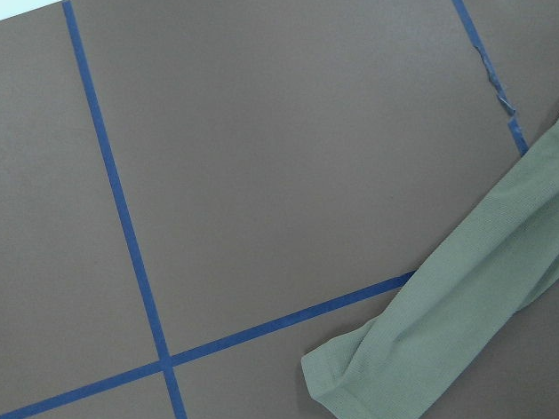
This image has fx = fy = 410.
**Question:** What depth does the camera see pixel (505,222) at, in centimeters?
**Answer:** roughly 39.2 cm

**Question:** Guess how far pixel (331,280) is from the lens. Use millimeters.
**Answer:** roughly 397 mm

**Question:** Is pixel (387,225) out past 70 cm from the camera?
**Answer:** no

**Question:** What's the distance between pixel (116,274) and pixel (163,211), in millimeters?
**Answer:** roughly 74 mm

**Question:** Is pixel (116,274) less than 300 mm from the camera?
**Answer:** no

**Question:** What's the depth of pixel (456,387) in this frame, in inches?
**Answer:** roughly 15.0 in

